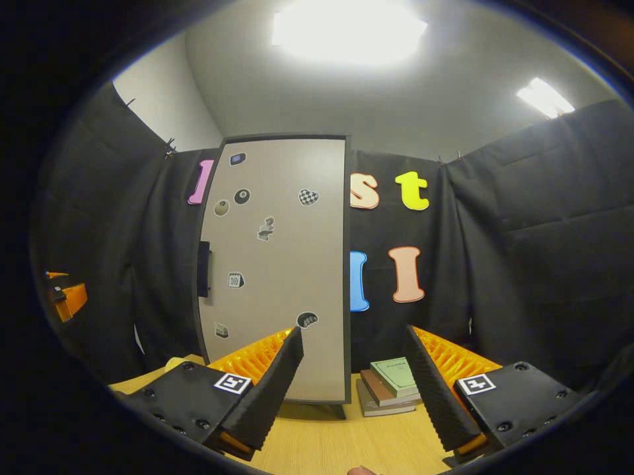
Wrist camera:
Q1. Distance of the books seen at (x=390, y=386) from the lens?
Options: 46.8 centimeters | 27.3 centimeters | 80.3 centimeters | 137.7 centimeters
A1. 46.8 centimeters

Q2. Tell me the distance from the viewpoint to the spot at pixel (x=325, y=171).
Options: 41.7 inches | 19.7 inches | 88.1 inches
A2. 19.7 inches

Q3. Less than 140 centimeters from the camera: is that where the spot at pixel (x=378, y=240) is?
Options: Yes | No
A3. Yes

